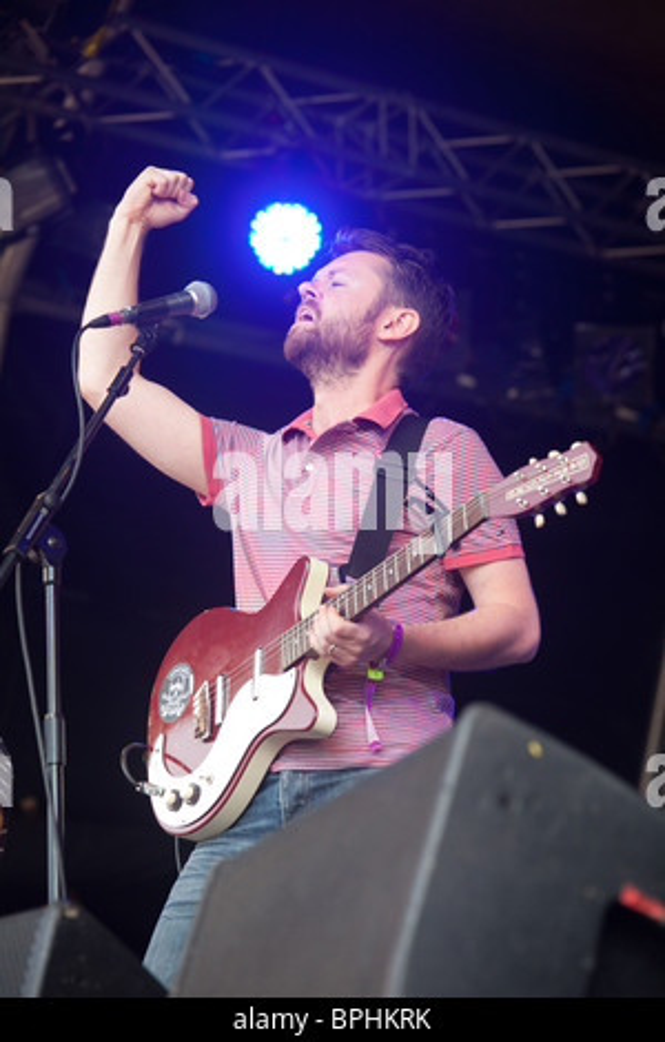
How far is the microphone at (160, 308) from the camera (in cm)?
255.9
